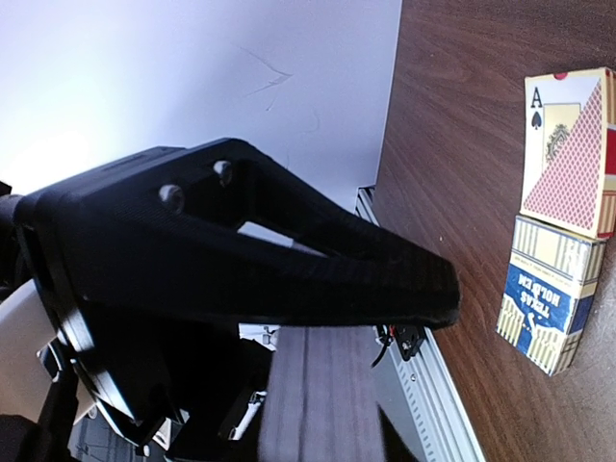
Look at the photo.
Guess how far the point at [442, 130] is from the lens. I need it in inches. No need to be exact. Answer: 12 inches.
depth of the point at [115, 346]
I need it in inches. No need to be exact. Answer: 3 inches.
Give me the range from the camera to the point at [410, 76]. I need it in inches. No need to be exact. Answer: 14 inches.
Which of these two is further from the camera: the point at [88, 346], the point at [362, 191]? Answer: The point at [362, 191].
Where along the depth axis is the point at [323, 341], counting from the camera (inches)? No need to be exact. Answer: 3 inches.
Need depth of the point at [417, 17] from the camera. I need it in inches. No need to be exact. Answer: 13 inches.
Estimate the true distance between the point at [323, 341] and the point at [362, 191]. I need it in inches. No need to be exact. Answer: 21 inches.
